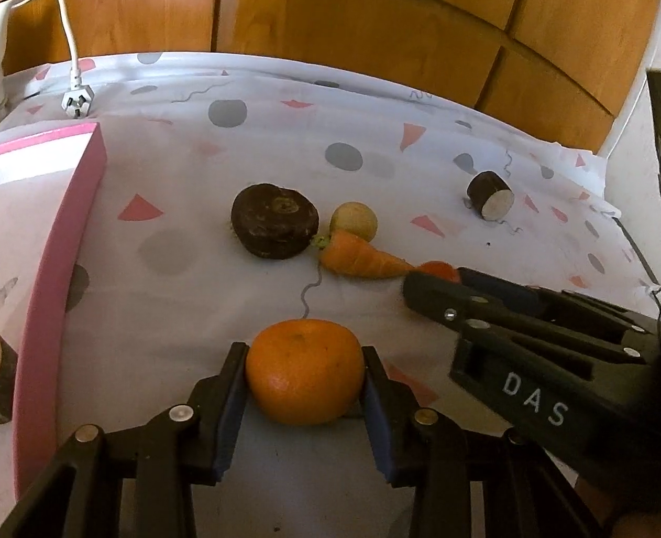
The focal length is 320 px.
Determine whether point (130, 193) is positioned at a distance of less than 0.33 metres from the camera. yep
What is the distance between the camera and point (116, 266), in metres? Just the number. 0.123
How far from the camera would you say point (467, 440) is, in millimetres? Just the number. 72
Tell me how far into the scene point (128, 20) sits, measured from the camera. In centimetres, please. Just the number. 23.9
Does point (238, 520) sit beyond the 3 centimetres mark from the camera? yep
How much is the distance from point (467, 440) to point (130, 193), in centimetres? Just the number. 19.5
